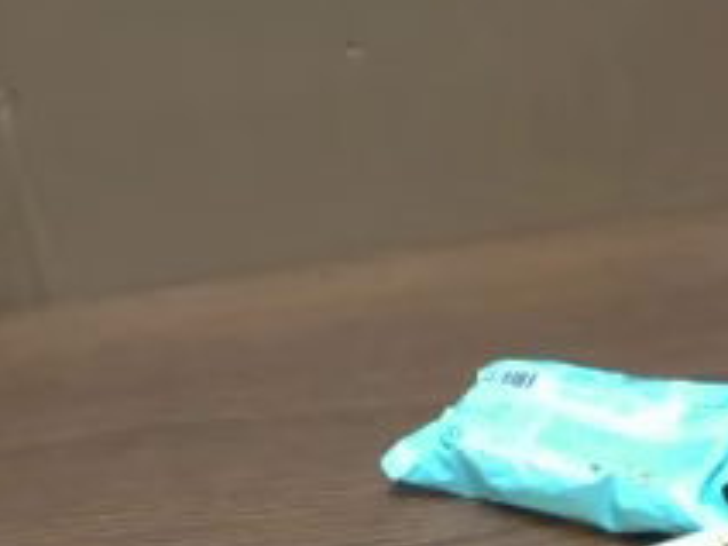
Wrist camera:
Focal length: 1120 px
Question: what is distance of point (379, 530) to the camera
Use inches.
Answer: Roughly 16.1 inches.

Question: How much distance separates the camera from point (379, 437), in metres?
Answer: Roughly 0.464 metres.

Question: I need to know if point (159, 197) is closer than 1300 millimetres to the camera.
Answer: Yes.

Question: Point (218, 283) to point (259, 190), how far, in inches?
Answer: Roughly 2.3 inches.

